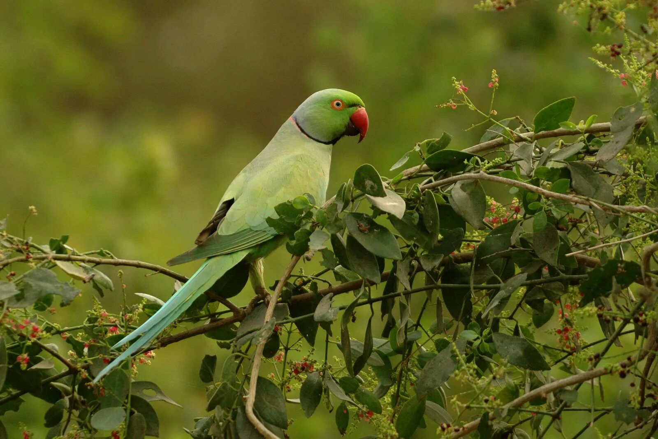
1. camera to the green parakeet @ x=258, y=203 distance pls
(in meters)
0.952m
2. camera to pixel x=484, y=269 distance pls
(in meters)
0.695m
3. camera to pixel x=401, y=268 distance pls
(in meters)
0.695m
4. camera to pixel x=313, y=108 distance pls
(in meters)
1.123m
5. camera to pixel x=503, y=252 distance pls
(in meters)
0.692m
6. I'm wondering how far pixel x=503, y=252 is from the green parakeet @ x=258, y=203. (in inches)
12.7in
